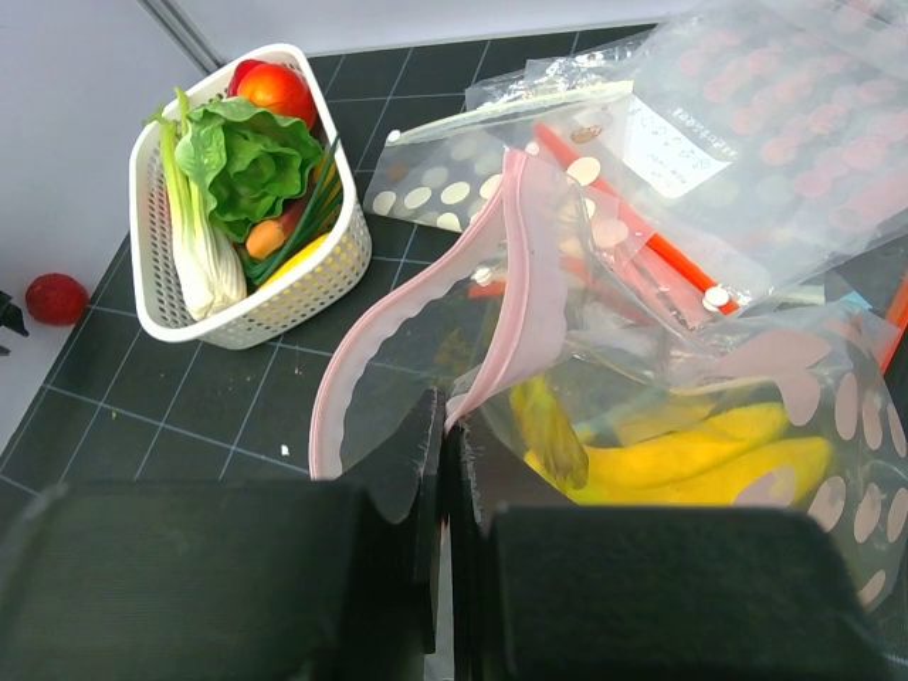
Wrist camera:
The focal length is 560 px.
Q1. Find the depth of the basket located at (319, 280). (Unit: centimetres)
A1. Roughly 48.8 cm.

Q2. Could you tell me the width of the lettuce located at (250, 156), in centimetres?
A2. Roughly 10.0 cm.

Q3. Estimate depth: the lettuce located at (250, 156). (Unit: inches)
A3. Roughly 18.3 in.

